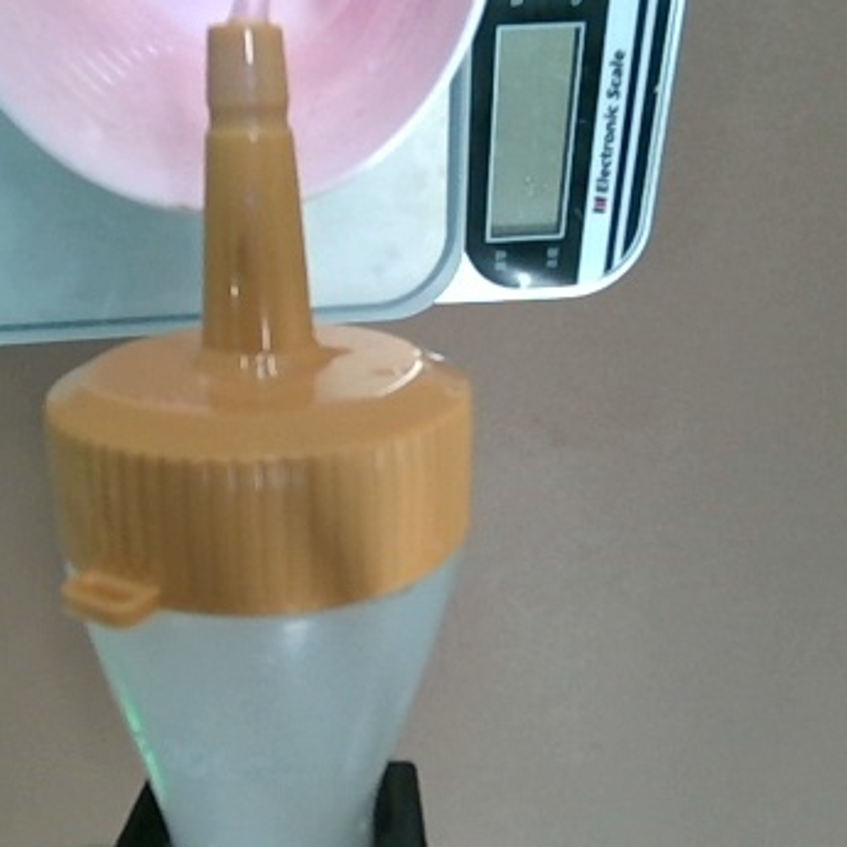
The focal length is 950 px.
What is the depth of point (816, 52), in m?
0.25
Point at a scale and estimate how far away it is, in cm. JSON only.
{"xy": [519, 195], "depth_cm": 25.0}
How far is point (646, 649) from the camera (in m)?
0.38
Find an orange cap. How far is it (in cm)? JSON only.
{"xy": [256, 465], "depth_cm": 9.3}
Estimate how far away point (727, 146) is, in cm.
26.6
